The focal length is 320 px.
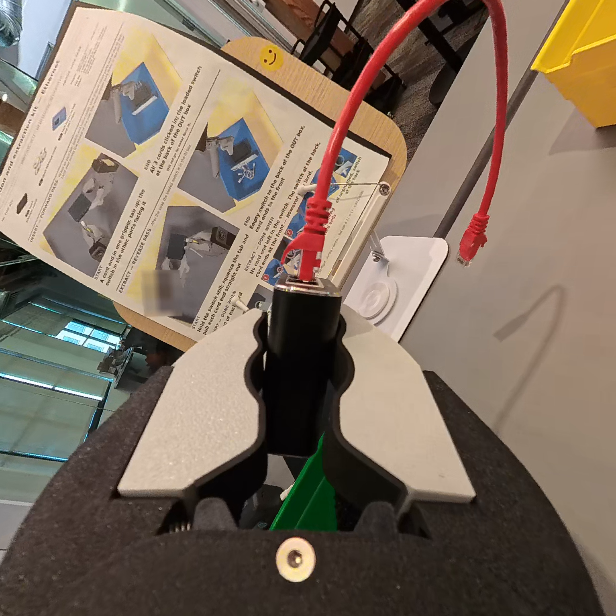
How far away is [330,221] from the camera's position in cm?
37.4

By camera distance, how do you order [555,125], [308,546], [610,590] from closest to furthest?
[308,546]
[610,590]
[555,125]

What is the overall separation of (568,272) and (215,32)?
426.6 centimetres

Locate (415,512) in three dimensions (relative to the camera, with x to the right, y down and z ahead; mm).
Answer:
(20, 39, 59)

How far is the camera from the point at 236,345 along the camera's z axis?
0.101 metres

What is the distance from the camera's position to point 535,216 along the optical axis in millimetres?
364

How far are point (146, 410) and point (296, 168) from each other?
346mm

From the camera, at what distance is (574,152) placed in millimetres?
363

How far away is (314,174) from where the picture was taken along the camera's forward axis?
0.374 metres

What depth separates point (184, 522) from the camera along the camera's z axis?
0.060 metres

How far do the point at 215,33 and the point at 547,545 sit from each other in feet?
14.619

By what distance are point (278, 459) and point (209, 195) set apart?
17.05 inches

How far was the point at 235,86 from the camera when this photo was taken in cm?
35.8

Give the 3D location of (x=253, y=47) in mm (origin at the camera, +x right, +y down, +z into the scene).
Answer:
(-59, -272, 363)

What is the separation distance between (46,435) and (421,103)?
5015 millimetres

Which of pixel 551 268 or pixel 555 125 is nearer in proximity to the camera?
pixel 551 268

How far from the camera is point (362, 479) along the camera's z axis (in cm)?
6.6

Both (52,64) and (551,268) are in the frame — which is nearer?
(551,268)

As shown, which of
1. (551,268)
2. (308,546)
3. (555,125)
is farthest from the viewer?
(555,125)

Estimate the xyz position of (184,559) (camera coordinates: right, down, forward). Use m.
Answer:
(-0.019, 0.038, 0.046)

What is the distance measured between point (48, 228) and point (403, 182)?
536 millimetres

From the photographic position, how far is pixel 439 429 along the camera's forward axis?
74 mm

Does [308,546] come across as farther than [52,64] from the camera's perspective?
No
